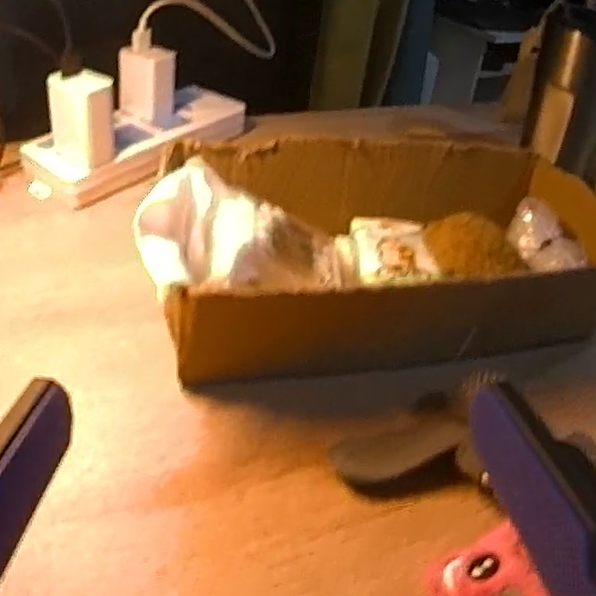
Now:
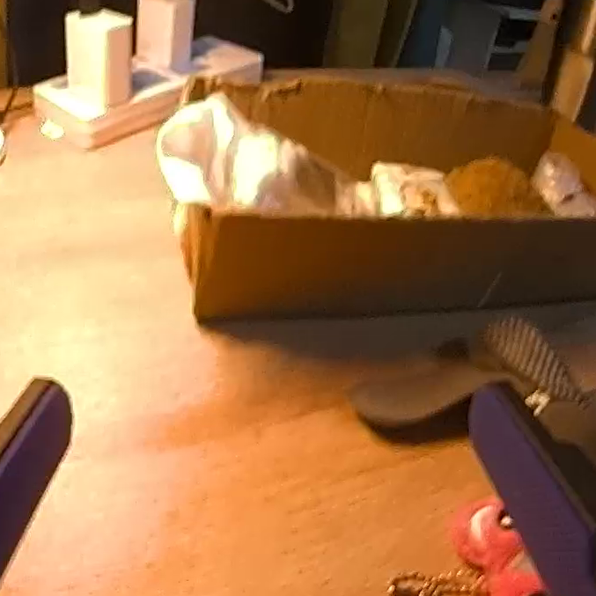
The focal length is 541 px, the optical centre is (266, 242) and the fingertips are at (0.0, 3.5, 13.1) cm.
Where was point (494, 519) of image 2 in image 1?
[465, 571]
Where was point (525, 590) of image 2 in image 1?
out of view
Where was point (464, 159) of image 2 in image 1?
[441, 212]
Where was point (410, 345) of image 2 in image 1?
[388, 401]
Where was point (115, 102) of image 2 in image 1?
[99, 162]
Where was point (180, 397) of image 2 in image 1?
[165, 461]
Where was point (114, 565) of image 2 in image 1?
out of view
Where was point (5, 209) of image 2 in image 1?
out of view
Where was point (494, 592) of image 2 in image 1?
out of view
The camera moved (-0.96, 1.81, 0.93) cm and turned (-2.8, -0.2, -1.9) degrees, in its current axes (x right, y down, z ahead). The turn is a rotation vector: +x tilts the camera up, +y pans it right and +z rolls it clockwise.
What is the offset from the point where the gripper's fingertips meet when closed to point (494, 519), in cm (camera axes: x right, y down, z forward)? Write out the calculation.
Match in image 1: (465, 571)
Lens distortion: large, but it has little effect on this depth
Corrected for the turn = (465, 571) rotated by (2.8, 0.2, 1.9) degrees = (451, 542)
Disparity in x = 451 - 494 = -43 px
Pixels from centre = 451 - 266 = 185 px
Depth = (focal length × move right - pixels from centre × move ahead) / disparity = (541 × (-0.96) - 185 × 0.93) / (-43) = (-519.36 - 172.05) / (-43) = -691.41 / (-43) = 16.1 cm
Right of the camera ≈ 8.1 cm
Down from the camera ≈ 9.8 cm
From the fingertips = (right, down, depth) - fingertips = (8.1, 9.8, 16.1) - (0.0, 3.5, 13.1) = (8.1, 6.3, 3.0) cm
Between the fingers? no
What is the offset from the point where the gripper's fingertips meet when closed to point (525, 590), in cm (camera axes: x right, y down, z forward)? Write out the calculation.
Match in image 1: out of view, so can't triangulate
Depth by eye ≈ 12.8 cm
Right of the camera ≈ 8.1 cm
Down from the camera ≈ 10.8 cm
From the fingertips = (right, down, depth) - fingertips = (8.1, 10.8, 12.8) - (0.0, 3.5, 13.1) = (8.1, 7.3, -0.3) cm
Between the fingers? no
